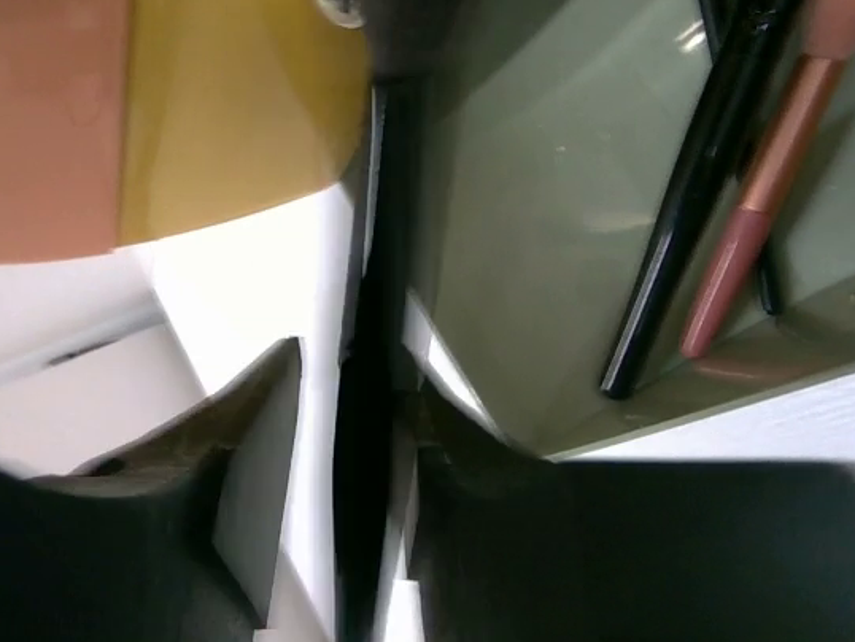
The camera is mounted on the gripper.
Operator: how far do the fingers have to go forward to get to the coral-pink stick at (755,216)
Use m. Use a full sentence.
Robot: Ignoring sideways offset, the coral-pink stick at (755,216) is ahead of the fingertips along the gripper's axis by 0.040 m.
Operator: is it lined up with the coral-pink stick at (755,216) within 0.05 m or not
(yes/no)
Robot: No.
